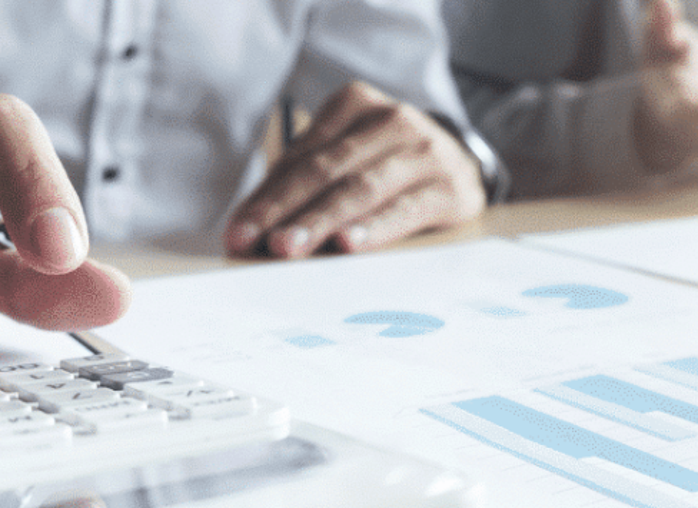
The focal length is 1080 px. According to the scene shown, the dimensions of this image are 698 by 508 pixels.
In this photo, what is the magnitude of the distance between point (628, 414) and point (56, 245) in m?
0.20

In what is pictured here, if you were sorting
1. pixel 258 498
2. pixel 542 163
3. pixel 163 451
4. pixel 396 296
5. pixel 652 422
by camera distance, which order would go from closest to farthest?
pixel 258 498, pixel 163 451, pixel 652 422, pixel 396 296, pixel 542 163

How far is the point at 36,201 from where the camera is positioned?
0.36m

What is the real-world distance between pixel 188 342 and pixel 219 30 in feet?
2.19

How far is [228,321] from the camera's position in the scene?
51cm

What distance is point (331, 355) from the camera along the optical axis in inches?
17.6

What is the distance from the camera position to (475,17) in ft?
5.10

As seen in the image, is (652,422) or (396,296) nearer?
(652,422)

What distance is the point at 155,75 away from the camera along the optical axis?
3.44 feet

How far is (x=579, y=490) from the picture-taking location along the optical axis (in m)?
0.31

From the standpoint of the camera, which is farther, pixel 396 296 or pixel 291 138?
pixel 291 138

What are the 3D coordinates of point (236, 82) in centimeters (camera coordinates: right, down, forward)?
(-11, -18, 110)

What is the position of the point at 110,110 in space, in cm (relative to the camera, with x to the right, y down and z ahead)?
(-23, -14, 101)

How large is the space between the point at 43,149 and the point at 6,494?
0.18 m

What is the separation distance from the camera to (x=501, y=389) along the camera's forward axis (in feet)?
1.32

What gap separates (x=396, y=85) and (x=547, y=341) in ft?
2.04

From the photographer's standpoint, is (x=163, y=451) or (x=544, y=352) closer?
(x=163, y=451)

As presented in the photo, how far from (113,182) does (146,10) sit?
0.17 meters

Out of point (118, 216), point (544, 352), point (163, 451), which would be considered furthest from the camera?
point (118, 216)

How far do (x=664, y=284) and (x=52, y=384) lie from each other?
37 centimetres

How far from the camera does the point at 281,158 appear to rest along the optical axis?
31.0 inches

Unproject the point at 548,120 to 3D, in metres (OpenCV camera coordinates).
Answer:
(0.25, -0.17, 1.34)

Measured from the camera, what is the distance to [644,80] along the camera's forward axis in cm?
118
